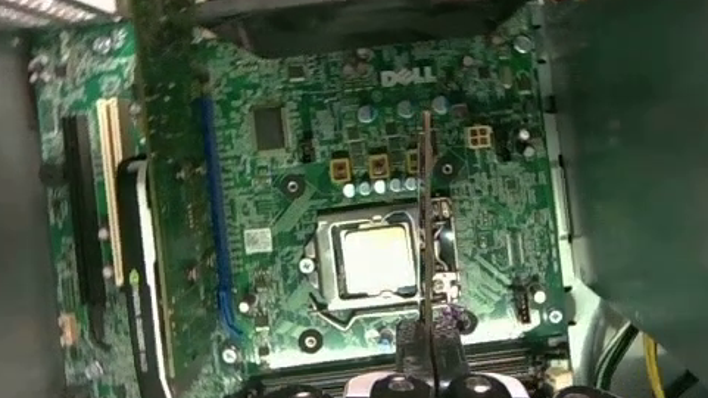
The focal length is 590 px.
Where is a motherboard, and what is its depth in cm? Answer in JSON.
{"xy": [267, 177], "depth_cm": 28.3}
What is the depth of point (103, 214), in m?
0.274
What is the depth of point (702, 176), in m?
0.160
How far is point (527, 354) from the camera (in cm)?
28.0
